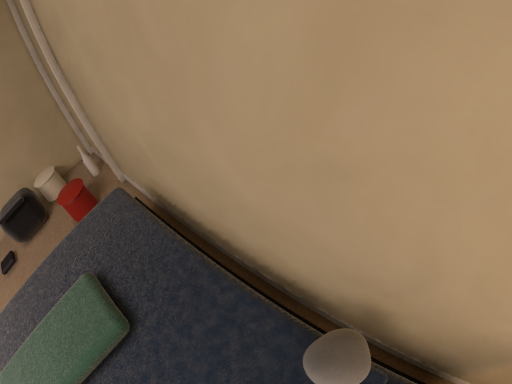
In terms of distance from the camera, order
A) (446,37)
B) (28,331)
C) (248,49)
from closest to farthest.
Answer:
(446,37) → (248,49) → (28,331)

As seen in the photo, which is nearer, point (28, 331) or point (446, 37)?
point (446, 37)

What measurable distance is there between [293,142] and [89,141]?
256.8cm

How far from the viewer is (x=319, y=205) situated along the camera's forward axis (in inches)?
22.21

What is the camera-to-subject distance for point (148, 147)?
41.98 inches

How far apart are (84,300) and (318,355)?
2.881 feet

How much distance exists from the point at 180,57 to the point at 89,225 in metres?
1.12

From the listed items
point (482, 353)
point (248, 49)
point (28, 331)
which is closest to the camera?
point (248, 49)

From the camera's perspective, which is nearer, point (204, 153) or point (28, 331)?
point (204, 153)

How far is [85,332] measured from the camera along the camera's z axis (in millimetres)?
736

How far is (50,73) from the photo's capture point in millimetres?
1636

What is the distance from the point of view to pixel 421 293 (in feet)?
1.72

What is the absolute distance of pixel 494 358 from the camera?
1.512 ft

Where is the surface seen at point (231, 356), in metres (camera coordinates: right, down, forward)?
(-0.079, 0.527, 0.730)

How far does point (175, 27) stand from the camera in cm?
44.0

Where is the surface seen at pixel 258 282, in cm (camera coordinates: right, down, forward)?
(1.3, 47.2, 132.1)

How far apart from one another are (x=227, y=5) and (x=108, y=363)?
1135mm

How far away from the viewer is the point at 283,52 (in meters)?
0.35

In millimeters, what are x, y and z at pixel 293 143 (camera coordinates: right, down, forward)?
(70, -90, 480)

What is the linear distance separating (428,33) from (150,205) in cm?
189.4

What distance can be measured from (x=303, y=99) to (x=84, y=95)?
145.5 cm

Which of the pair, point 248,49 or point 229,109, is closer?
point 248,49

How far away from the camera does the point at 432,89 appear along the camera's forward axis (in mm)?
245
